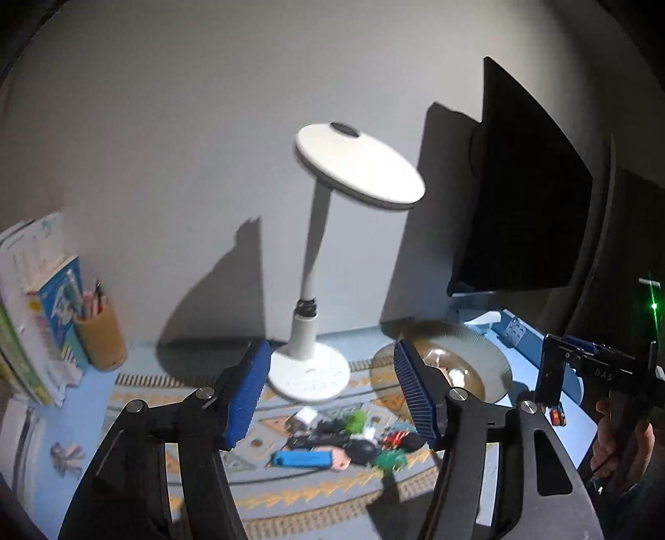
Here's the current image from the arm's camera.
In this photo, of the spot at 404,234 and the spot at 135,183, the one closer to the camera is the spot at 135,183.
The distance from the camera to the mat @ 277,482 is 253 mm.
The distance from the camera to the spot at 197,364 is 424 mm.
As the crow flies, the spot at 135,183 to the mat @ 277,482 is 501 mm.
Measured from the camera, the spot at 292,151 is 384 mm away.
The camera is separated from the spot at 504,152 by 393 mm.
